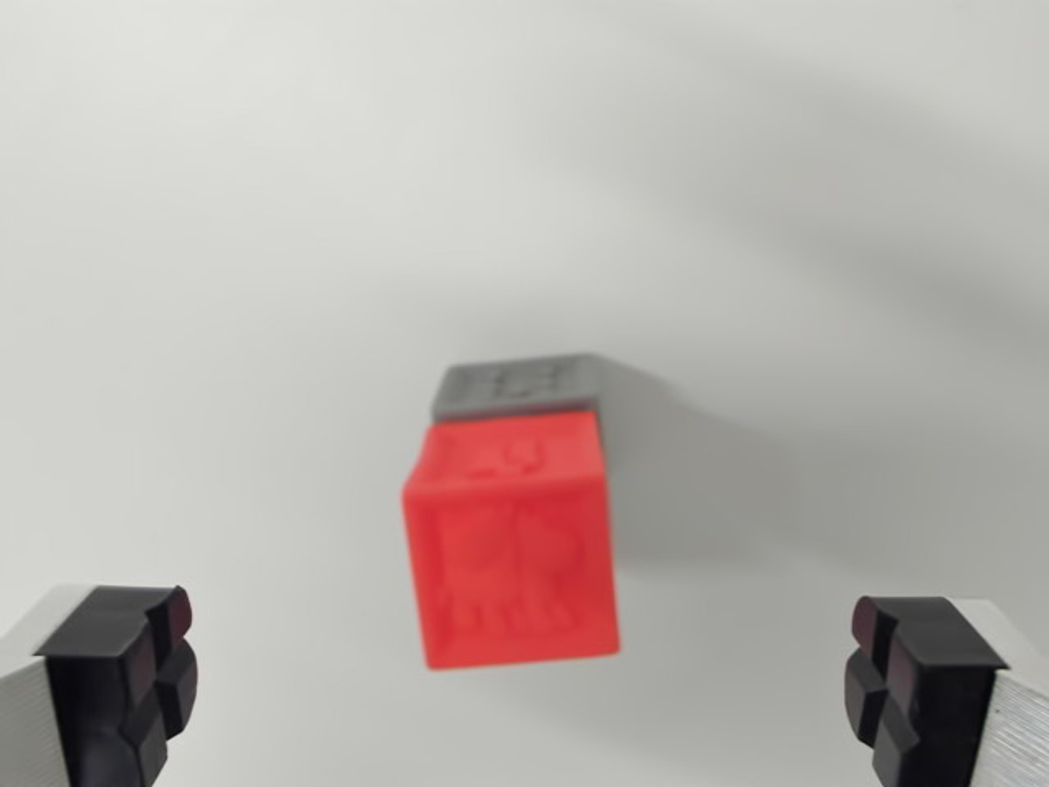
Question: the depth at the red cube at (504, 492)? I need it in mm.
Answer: 214

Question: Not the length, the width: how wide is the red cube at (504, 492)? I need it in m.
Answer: 0.05

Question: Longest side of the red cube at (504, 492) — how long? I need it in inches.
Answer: 3

